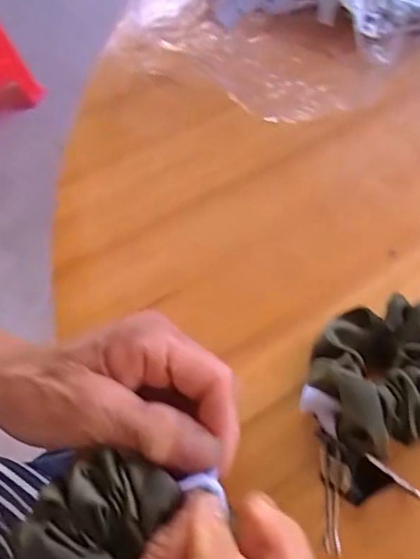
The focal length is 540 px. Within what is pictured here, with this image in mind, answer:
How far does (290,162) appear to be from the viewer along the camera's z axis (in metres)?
0.372

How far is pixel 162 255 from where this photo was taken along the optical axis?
349 millimetres

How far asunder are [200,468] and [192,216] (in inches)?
7.51

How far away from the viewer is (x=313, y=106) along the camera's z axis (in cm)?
39.5

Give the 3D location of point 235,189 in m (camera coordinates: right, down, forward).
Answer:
(0.018, -0.061, 0.368)

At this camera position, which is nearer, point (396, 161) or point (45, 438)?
point (45, 438)

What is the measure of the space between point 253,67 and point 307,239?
0.175 m

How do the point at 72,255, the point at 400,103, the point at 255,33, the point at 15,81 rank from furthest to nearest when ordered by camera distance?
the point at 15,81
the point at 255,33
the point at 400,103
the point at 72,255

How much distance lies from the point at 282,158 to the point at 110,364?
0.210 m

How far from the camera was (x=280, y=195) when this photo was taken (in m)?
0.362

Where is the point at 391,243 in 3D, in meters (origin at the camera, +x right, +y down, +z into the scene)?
(0.113, -0.022, 0.324)

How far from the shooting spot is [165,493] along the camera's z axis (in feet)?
0.666

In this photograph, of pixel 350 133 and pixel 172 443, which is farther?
pixel 350 133

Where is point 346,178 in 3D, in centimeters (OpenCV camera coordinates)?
(9.3, -6.8, 36.0)

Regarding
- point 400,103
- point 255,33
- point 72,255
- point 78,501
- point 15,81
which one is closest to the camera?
point 78,501

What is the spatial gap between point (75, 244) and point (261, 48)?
237 mm

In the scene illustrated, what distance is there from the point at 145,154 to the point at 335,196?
0.142 metres

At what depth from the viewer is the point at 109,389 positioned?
21.8 cm

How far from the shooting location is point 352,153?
366mm

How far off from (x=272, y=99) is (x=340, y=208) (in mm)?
112

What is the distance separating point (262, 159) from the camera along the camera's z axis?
37.7cm

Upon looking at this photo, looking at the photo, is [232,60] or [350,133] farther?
[232,60]

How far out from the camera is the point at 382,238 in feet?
1.072
